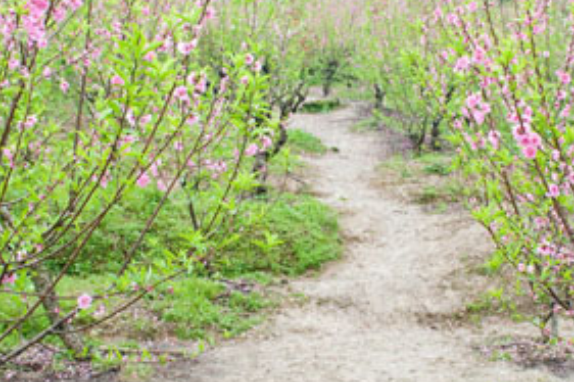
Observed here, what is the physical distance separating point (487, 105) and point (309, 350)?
386cm

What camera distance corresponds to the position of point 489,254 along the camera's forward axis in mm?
9186

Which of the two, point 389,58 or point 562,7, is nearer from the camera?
point 562,7

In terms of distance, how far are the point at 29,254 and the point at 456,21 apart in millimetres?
2819

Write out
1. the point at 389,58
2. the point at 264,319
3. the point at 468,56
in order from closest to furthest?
the point at 468,56 → the point at 264,319 → the point at 389,58

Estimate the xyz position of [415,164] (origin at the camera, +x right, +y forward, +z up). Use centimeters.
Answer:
(263, 1447, 54)

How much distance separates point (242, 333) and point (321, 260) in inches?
96.2

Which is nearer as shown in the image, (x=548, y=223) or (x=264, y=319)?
(x=548, y=223)

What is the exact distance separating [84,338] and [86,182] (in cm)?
389

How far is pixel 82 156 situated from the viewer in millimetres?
3505

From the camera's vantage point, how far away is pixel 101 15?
7698mm

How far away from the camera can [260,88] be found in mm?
4182

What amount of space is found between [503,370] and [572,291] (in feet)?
10.0

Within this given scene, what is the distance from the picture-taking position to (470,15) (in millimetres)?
4317

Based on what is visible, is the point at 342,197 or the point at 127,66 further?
the point at 342,197

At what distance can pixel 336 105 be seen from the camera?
72.1 feet

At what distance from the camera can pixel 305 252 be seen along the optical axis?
9.49 metres

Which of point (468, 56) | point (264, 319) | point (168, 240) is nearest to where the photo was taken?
point (468, 56)

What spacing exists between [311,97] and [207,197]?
14523 mm

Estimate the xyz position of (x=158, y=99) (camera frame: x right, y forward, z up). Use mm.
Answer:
(-580, 3337, 421)

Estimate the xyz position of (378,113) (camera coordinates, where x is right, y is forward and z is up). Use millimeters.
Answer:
(2440, 18757, 2044)

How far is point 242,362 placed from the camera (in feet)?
21.5

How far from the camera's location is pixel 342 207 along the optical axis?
11.8 m
